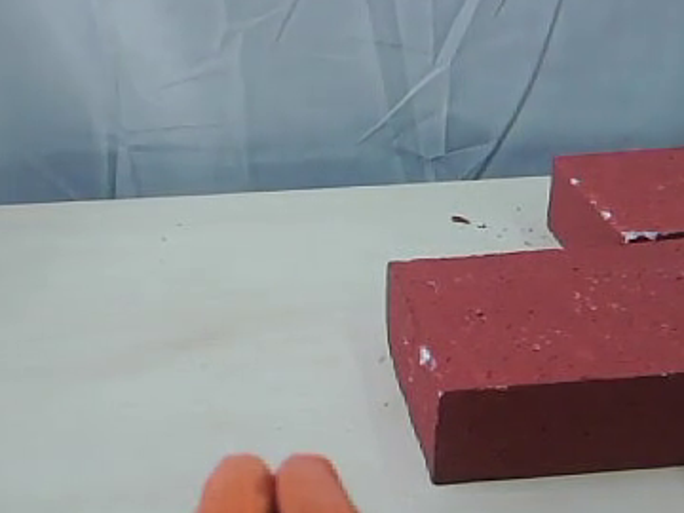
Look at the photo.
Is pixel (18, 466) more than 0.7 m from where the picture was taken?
no

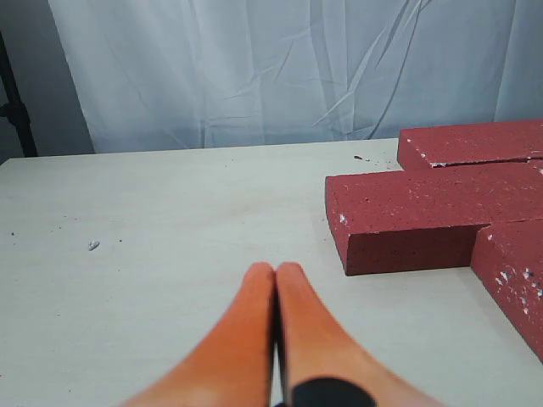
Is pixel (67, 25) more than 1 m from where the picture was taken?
no

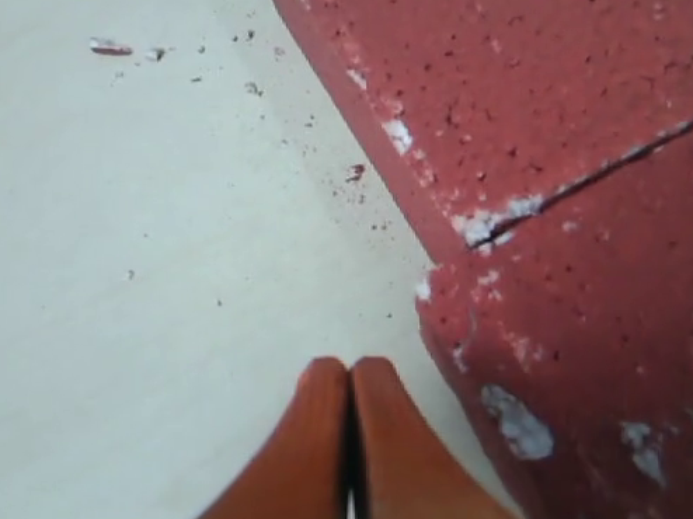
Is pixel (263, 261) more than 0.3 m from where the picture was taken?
no

